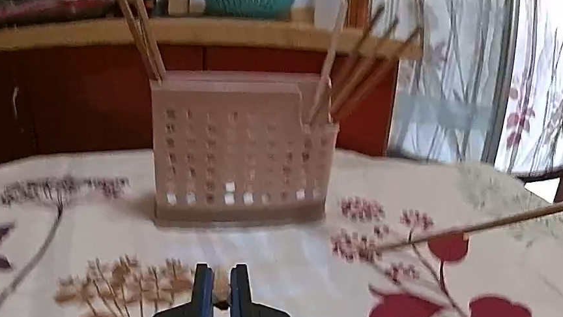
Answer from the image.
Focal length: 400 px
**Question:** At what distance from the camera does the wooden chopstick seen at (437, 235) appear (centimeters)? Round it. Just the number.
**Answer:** 40

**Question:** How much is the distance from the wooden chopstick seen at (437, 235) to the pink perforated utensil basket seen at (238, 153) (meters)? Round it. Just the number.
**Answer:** 0.24

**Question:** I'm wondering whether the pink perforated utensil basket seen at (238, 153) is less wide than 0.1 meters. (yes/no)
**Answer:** No

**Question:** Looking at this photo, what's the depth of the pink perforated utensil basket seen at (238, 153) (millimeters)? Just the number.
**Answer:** 377

